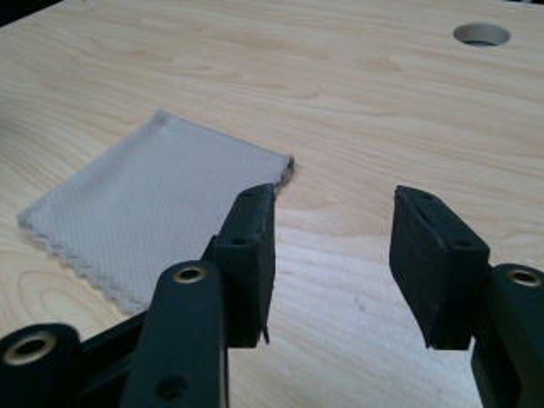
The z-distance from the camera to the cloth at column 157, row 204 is 23.8 centimeters.
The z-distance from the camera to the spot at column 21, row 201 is 26.4 centimeters.
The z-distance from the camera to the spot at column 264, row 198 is 9.4 centimeters.
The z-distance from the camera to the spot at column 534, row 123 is 23.7 centimeters.
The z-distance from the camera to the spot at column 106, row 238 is 22.5 centimeters.
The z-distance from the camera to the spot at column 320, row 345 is 16.4 centimeters.
